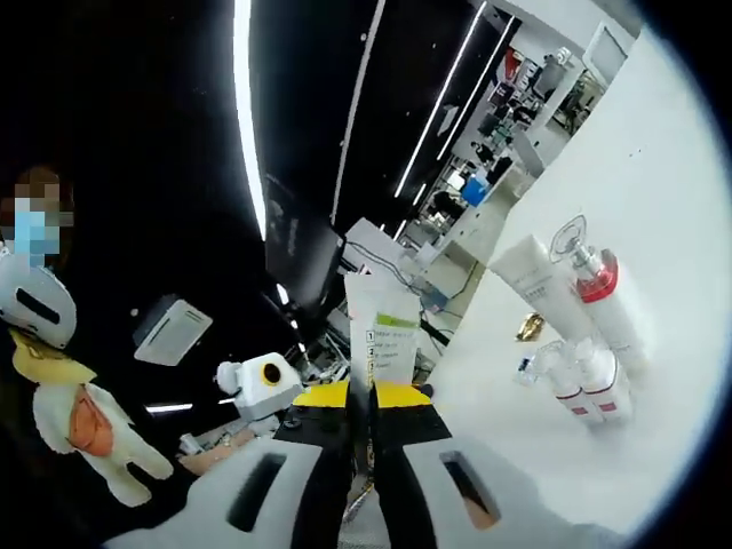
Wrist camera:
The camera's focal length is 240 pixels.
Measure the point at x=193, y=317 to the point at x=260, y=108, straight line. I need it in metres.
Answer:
Roughly 2.41 m.
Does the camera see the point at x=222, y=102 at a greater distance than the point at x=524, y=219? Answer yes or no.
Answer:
Yes.
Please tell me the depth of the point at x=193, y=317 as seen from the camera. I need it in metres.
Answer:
About 2.32 m from the camera.
